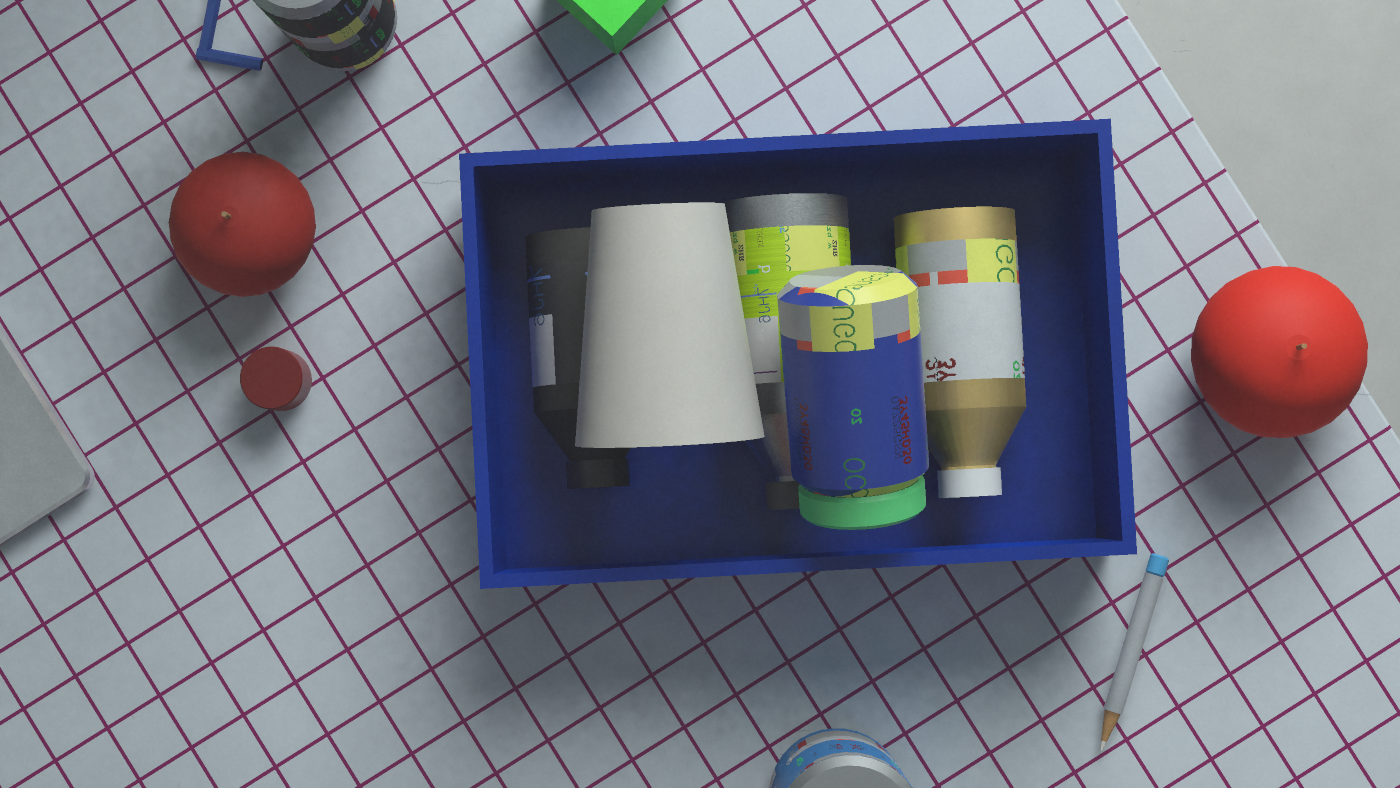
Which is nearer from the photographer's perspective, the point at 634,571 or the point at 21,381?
the point at 634,571

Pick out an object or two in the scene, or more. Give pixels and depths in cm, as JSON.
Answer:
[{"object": "jar", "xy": [854, 395], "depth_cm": 100.6}, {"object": "cup", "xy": [664, 331], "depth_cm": 100.3}]

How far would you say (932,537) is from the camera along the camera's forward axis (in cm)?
112.5

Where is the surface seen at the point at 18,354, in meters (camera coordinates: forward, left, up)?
(1.129, 0.333, 0.019)

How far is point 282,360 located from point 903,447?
0.306m

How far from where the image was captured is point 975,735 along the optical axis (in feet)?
3.689

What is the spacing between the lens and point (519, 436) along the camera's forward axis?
1.129 m

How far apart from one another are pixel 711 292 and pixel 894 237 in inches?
6.04

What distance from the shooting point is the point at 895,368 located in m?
1.008

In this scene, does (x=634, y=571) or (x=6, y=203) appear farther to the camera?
(x=6, y=203)

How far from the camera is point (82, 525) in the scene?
1.131 meters

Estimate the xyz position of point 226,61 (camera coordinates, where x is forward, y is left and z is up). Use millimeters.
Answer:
(1135, 233, 163)

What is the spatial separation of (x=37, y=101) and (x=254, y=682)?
12.04 inches

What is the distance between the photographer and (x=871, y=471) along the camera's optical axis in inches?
39.95

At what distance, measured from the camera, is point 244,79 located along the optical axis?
114.0cm

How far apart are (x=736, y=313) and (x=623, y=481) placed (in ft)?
0.375

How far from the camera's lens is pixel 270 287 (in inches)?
43.24
